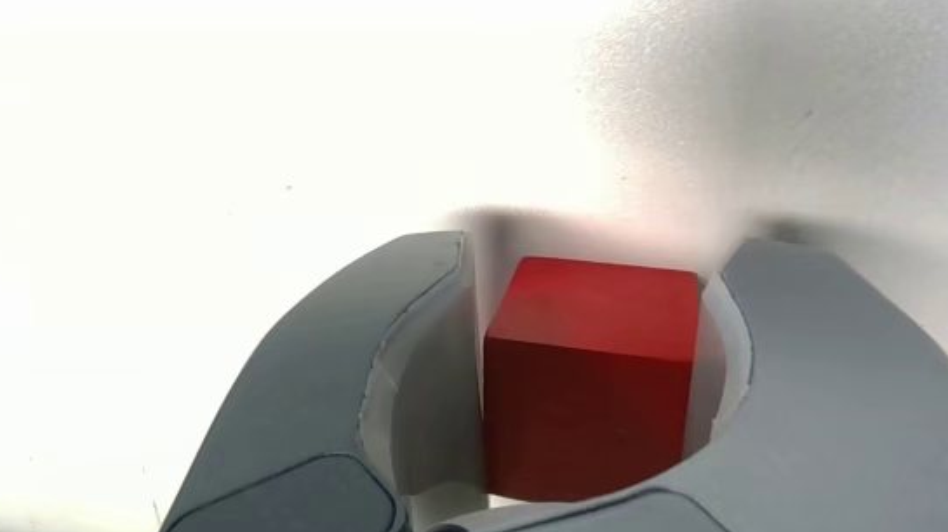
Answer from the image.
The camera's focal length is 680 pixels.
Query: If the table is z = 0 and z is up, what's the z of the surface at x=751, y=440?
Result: 9 centimeters.
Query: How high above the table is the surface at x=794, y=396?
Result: 8 centimeters.
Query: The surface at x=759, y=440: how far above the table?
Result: 9 centimeters.
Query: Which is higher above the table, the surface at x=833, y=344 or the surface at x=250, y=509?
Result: The surface at x=250, y=509.
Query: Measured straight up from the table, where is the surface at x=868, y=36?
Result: 0 centimeters.
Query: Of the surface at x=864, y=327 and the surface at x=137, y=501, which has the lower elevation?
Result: The surface at x=137, y=501.
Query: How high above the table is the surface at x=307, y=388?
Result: 9 centimeters.
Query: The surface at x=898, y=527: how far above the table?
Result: 10 centimeters.
